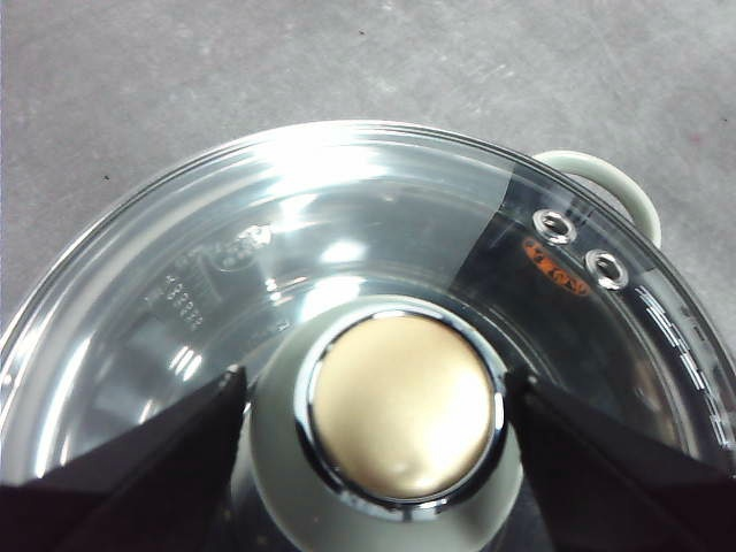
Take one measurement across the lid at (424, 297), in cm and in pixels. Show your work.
Actual size: about 23.4 cm
Edges: (25, 304), (690, 294)
Apparent size = sqrt((690 - 25)^2 + (304 - 294)^2) = 665 px
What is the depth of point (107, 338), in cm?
18.5
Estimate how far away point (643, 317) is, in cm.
19.9
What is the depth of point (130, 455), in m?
0.09
